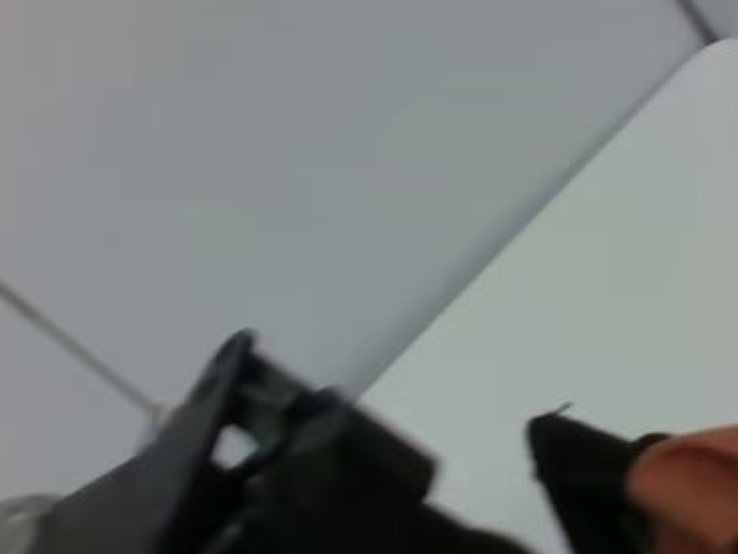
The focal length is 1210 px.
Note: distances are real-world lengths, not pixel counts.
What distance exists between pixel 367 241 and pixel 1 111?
0.21m

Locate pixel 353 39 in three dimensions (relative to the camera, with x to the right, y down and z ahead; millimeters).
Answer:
(-8, -131, 671)

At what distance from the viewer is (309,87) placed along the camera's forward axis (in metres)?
0.67

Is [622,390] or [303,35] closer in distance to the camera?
[622,390]

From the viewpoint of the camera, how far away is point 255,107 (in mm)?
664

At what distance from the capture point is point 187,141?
0.66 meters

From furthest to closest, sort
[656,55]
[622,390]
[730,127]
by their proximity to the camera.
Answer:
[656,55]
[730,127]
[622,390]

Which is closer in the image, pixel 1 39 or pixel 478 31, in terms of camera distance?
pixel 1 39

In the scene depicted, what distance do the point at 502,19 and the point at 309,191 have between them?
0.492 feet

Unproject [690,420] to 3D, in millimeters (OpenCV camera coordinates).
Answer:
(139, 62, 517)

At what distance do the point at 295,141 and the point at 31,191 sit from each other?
0.14 m

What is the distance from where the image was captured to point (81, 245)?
0.65 metres

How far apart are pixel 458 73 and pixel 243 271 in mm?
168

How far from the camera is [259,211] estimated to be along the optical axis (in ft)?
2.24

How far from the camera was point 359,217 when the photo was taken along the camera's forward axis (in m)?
0.70

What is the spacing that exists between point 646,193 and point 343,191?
0.17 meters

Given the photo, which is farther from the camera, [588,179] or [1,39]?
[588,179]

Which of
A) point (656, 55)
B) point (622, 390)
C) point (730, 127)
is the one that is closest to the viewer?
point (622, 390)

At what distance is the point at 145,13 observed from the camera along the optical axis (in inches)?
24.76

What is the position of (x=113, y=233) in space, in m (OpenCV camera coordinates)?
(-0.135, -0.023, 0.656)

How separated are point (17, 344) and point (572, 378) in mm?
291

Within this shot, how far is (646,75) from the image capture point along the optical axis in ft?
2.42

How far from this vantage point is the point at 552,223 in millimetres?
709
